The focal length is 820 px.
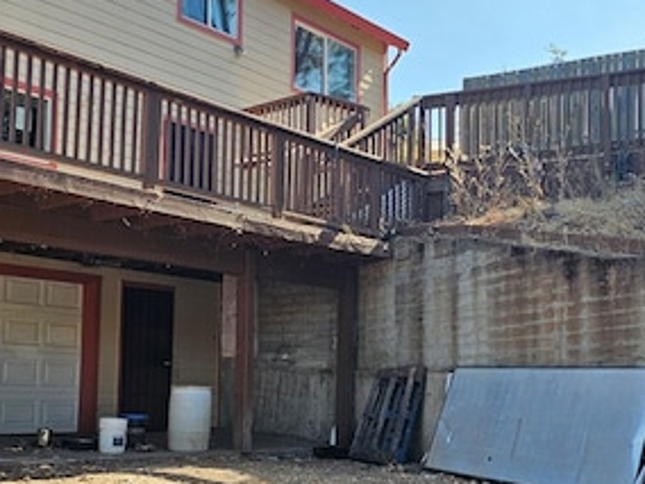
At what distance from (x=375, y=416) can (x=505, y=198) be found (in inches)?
128

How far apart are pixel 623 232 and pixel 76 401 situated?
7.34m

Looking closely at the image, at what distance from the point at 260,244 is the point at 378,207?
1.77 metres

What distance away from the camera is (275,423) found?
1146cm

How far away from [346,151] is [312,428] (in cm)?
372

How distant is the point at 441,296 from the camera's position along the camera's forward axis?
30.8 ft

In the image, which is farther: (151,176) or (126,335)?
(126,335)

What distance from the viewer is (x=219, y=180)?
8659 mm

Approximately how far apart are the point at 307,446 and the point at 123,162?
4347 mm

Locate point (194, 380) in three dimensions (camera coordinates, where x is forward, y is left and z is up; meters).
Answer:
(12.60, 1.96, -2.13)

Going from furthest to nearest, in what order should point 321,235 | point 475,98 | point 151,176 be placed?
point 475,98 → point 321,235 → point 151,176

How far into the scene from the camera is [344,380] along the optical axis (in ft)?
33.9

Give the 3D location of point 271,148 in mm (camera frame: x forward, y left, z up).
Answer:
(9156, 543, 995)

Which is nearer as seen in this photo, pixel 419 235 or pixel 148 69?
pixel 419 235

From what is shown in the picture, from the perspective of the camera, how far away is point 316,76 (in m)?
14.4

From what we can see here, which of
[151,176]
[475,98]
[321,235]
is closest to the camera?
[151,176]

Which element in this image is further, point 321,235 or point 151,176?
point 321,235

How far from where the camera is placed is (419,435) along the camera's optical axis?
9.24m

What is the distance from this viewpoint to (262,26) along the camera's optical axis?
44.1ft

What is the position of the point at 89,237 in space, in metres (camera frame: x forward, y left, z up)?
(8.09, 2.22, 0.03)

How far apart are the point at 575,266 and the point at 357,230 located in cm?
291

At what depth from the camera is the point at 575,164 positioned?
10.7 metres

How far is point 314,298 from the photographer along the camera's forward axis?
11274mm
